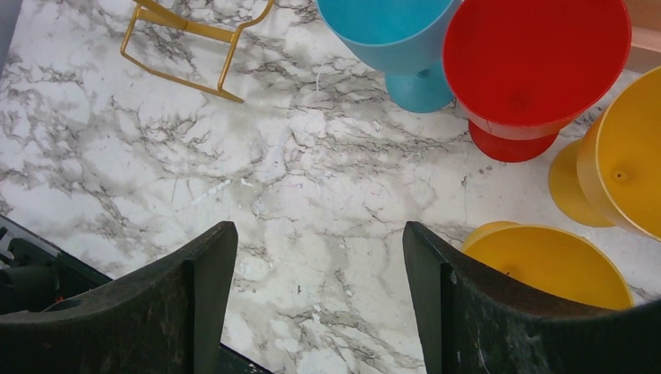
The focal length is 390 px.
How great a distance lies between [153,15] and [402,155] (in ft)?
1.11

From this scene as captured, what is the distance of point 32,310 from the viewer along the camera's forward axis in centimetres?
47.9

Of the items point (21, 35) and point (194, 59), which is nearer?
point (194, 59)

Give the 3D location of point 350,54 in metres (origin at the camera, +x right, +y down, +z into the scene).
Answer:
(0.020, -0.136, 0.398)

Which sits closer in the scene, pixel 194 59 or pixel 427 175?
pixel 427 175

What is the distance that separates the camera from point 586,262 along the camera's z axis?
0.25m

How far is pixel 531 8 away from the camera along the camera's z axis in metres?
0.21

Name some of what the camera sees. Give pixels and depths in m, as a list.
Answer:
- blue cup (392, 16): 0.281 m
- red cup (536, 43): 0.220 m

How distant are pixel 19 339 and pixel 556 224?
357mm

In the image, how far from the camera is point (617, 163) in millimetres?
262

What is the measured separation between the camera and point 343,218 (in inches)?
15.39

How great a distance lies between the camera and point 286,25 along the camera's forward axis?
42.8 cm

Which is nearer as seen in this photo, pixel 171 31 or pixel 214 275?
pixel 214 275

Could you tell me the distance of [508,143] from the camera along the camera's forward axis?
33.7cm

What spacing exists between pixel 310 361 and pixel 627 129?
333 mm

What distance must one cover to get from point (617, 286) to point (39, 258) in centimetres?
65.1

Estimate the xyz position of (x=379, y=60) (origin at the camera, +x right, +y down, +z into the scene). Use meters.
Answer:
(0.030, -0.078, 0.238)

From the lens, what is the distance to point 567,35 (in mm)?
203
